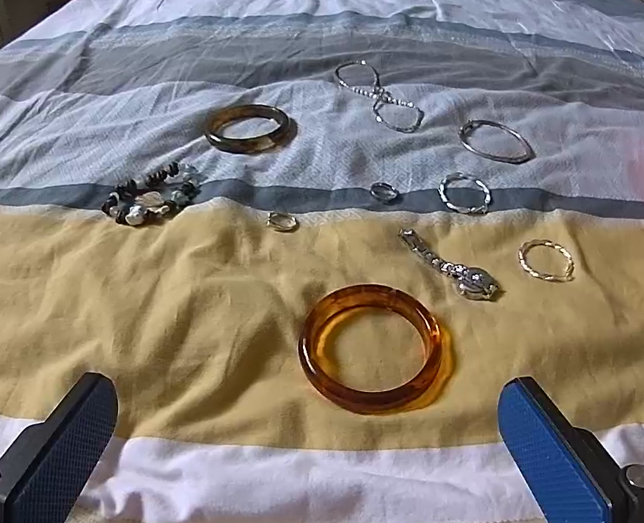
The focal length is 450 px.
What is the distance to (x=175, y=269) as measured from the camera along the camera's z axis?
27.8cm

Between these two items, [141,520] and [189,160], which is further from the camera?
[189,160]

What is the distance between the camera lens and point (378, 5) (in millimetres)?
669

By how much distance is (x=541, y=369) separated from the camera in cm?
21.6

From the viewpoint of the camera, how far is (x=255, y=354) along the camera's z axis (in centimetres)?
23.9

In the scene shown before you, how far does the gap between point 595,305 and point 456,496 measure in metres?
0.152

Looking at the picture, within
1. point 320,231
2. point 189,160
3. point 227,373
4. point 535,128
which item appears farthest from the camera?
point 535,128

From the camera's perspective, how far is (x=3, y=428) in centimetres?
19.9

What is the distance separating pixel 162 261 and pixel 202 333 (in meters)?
0.066

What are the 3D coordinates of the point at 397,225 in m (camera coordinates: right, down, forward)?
(0.052, -0.025, 0.309)

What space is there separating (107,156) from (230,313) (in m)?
0.214

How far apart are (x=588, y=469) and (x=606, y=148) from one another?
0.430m

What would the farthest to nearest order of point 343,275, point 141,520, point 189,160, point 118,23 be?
point 118,23, point 189,160, point 343,275, point 141,520

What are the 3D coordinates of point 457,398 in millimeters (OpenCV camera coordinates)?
(68, 68, 212)

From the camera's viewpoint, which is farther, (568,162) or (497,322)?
(568,162)

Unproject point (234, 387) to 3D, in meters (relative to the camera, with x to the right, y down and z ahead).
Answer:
(-0.046, 0.067, 0.229)

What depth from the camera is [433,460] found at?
19.7 cm

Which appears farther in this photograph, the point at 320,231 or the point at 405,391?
the point at 320,231

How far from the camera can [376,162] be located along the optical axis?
0.358 meters

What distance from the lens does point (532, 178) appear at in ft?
1.130

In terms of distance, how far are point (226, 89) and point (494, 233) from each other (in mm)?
311

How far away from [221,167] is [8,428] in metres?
0.250

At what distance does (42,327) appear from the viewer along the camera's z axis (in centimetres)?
24.9
